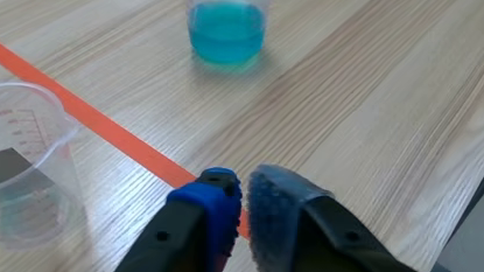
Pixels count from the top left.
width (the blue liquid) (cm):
7.3
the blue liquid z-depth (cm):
42.4
